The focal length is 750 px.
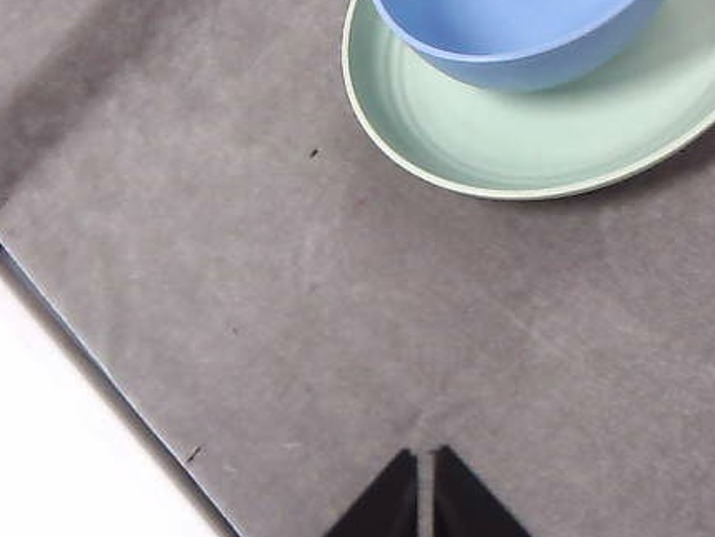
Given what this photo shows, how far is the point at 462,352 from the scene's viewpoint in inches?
12.21

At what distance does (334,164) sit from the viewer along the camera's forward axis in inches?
14.85

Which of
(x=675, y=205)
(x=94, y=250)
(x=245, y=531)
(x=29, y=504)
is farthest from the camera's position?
(x=94, y=250)

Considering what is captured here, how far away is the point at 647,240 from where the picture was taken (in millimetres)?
294

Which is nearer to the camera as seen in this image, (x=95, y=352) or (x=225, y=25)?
(x=95, y=352)

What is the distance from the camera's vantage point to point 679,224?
11.45 inches

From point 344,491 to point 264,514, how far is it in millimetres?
38

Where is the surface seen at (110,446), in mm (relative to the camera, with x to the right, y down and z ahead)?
(-115, 84, 364)

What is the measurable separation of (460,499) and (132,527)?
0.279m

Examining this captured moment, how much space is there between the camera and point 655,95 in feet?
1.023

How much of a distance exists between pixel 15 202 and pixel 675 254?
37.0 cm

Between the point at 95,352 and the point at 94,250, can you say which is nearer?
the point at 95,352

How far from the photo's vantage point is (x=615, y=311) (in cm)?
28.9

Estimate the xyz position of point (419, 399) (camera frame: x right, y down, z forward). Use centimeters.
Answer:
(2.6, 5.5, 31.1)

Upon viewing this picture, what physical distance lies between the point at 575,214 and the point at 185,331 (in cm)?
19.4

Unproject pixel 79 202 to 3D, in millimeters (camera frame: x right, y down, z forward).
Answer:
(-155, -37, 440)

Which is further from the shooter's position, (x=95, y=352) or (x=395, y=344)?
(x=95, y=352)

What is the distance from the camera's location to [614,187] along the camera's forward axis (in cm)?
30.9

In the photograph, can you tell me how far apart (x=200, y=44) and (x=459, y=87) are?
0.171 meters

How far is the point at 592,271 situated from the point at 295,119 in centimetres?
17.9

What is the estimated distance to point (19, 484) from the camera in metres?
0.377

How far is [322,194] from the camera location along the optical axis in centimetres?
37.3

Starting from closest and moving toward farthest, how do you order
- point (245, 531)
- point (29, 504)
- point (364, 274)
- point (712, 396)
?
point (712, 396) < point (245, 531) < point (364, 274) < point (29, 504)
